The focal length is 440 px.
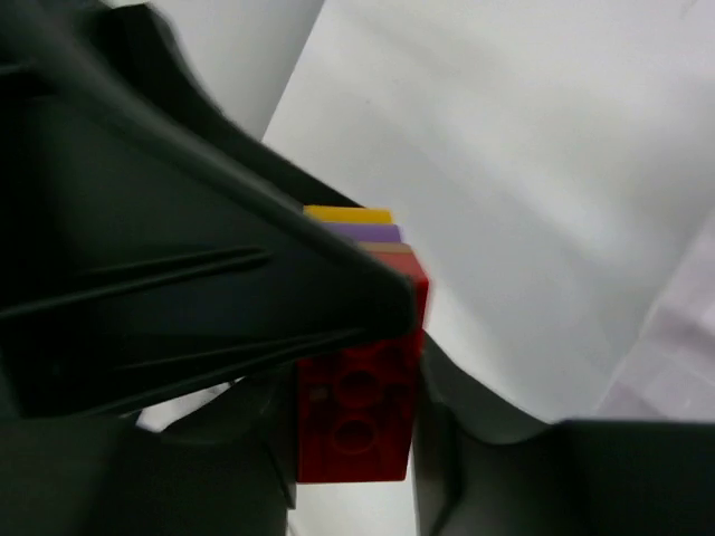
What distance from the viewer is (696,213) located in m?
0.227

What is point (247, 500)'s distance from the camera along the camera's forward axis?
2.59 inches

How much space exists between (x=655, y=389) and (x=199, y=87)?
0.262 m

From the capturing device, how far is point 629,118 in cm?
25.2

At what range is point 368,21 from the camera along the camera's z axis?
416mm

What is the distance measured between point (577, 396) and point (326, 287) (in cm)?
22.5

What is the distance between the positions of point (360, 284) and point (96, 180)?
0.183ft

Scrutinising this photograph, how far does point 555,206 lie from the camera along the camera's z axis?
279mm

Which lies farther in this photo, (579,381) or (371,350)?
(579,381)

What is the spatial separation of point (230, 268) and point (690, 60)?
0.892 feet

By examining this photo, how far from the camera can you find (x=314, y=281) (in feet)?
0.310

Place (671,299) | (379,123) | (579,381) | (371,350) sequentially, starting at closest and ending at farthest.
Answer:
(371,350), (671,299), (579,381), (379,123)

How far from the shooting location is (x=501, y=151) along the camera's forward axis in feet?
1.012

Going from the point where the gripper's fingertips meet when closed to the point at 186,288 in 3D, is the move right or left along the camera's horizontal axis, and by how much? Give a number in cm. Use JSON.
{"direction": "left", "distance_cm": 3.5}

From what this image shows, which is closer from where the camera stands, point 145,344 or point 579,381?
point 145,344

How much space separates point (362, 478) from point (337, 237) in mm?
66

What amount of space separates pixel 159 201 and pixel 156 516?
2.36 inches

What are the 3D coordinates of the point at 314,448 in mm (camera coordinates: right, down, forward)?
(-13, 45, 113)

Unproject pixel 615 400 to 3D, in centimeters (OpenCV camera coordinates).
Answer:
(14.1, 7.2, 24.6)

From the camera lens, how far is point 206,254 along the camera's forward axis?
89 millimetres

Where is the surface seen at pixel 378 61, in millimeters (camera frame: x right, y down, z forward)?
(12, -195, 402)

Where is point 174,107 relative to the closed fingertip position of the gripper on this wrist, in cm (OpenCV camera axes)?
(-6.6, -8.1, 0.7)

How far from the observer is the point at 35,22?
0.070 metres

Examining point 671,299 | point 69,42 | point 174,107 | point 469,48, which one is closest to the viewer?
point 69,42

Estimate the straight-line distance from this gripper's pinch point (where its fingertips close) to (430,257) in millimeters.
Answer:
205

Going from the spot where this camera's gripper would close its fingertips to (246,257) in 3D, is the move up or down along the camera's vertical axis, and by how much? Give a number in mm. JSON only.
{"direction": "up", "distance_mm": 25}

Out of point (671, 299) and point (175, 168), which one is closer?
point (175, 168)
